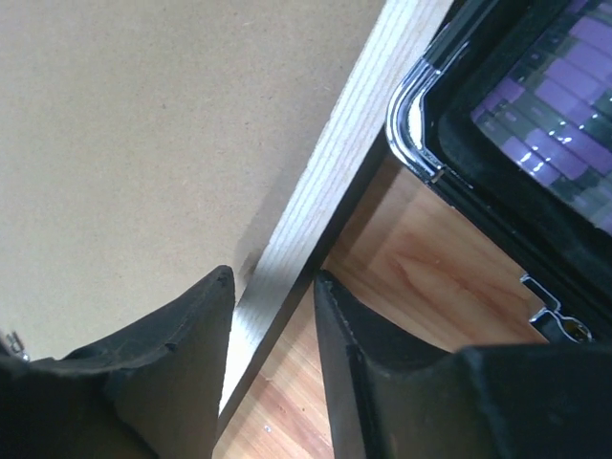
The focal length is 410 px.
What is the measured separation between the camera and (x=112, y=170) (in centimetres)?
18.3

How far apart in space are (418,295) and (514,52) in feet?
0.259

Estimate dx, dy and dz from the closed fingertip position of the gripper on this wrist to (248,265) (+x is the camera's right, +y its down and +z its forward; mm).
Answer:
(-12, -3, 11)

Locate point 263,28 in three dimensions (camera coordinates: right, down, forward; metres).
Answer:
(-0.014, -0.066, 0.133)

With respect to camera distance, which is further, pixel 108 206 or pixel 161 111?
pixel 108 206

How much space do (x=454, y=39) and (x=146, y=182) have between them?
13.7cm

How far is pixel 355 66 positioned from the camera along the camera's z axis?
0.369 ft

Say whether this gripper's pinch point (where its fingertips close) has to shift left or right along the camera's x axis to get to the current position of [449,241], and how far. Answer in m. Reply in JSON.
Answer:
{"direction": "right", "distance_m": 0.054}

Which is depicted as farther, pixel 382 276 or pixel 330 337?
pixel 382 276

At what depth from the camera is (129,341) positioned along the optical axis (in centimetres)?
7.9

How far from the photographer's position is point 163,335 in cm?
8.4

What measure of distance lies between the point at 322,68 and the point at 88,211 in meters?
0.140

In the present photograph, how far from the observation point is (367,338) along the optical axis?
8.2cm

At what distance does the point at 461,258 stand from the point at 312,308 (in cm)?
5.9

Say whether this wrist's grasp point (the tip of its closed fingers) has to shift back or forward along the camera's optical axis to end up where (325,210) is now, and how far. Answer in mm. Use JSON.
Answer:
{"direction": "back", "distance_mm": 21}

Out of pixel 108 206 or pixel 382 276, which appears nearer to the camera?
pixel 382 276

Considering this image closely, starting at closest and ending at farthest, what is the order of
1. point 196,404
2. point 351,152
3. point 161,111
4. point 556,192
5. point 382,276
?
point 556,192 < point 196,404 < point 351,152 < point 382,276 < point 161,111

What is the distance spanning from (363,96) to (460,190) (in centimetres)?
4.3

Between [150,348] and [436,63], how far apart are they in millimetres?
79

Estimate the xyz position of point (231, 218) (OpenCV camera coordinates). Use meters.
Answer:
(-0.029, -0.004, 0.158)

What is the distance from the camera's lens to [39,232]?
22.3 cm

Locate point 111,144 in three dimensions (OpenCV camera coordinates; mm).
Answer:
(-87, -38, 179)

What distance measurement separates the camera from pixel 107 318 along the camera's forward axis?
0.213 metres

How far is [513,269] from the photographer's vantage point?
11.9cm

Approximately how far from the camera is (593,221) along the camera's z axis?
2.74 inches

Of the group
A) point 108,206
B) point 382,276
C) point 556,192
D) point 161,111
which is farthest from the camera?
point 108,206

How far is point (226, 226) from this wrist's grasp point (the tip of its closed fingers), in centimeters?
3.0
